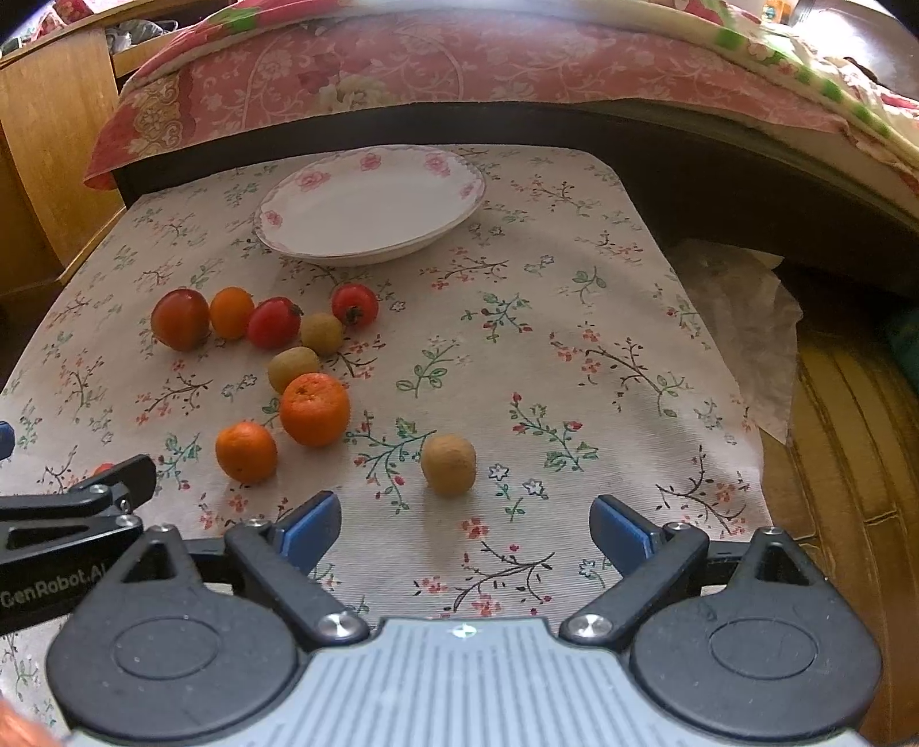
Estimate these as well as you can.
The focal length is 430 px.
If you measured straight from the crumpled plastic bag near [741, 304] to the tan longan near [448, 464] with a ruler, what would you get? Approximately 676mm.
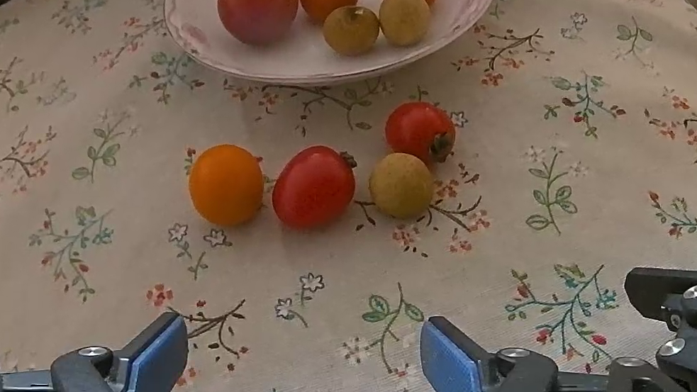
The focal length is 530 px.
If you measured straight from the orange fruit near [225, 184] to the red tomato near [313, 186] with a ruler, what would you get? Approximately 35mm.
